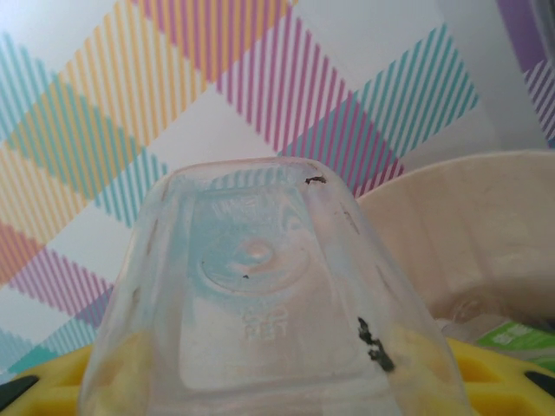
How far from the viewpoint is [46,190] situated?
0.333m

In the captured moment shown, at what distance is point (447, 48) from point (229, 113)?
0.193 m

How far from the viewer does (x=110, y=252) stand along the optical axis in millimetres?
385

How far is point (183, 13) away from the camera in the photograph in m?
0.256

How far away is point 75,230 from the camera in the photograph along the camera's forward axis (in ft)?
1.193

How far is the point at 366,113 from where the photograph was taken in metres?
0.311

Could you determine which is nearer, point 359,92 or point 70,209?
point 359,92

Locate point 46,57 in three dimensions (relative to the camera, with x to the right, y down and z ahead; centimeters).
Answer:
(-17.9, -11.9, 26.5)

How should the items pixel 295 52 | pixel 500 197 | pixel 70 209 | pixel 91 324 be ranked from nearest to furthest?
pixel 500 197 → pixel 295 52 → pixel 70 209 → pixel 91 324

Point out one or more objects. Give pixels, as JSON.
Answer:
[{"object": "held clear bottle", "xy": [260, 321]}]

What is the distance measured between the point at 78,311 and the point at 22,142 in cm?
23.6

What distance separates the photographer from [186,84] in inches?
11.23

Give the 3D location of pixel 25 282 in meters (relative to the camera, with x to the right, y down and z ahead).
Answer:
(-0.295, 0.087, 0.401)

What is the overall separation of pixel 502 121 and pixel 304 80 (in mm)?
199

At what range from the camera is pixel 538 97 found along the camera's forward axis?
0.315 m

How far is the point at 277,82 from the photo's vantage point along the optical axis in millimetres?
290

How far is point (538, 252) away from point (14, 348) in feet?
2.050

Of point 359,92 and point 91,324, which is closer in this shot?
point 359,92
